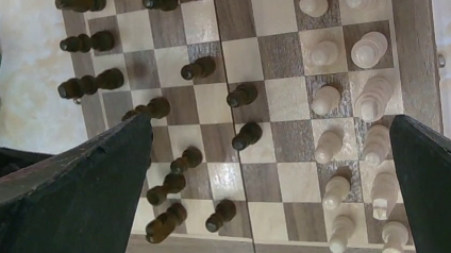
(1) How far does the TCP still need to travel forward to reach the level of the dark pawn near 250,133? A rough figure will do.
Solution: About 7 cm
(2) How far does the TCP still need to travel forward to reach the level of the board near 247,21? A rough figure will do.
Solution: About 13 cm
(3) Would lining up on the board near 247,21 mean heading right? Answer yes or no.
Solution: No
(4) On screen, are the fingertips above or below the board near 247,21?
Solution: Below
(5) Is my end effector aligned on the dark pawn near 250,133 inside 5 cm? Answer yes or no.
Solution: No
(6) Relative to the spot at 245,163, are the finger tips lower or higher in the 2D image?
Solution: Higher
